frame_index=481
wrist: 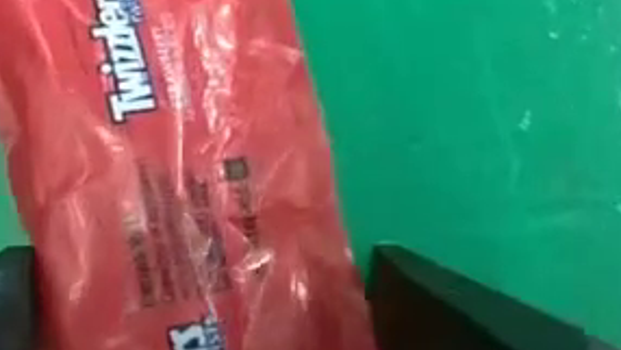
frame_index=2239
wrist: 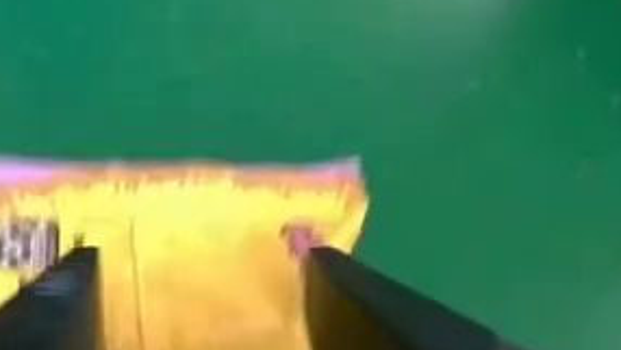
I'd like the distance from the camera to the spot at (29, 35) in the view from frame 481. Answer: 9.8cm
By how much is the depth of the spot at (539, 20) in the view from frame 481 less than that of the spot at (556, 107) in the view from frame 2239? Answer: 6.8cm
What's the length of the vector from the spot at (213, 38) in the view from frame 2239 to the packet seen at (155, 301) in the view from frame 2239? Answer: 7.2cm
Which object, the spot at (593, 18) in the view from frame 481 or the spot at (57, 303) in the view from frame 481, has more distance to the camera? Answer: the spot at (593, 18) in the view from frame 481
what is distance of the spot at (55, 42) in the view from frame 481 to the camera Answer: 9.9cm
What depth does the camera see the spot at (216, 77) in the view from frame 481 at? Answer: 10.6cm
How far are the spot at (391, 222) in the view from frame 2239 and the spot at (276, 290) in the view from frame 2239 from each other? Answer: 3.9cm
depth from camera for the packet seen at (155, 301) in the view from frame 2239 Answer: 12.4cm
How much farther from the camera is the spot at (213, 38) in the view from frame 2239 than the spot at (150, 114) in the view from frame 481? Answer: 6.8cm
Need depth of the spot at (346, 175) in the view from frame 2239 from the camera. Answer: 16.2cm
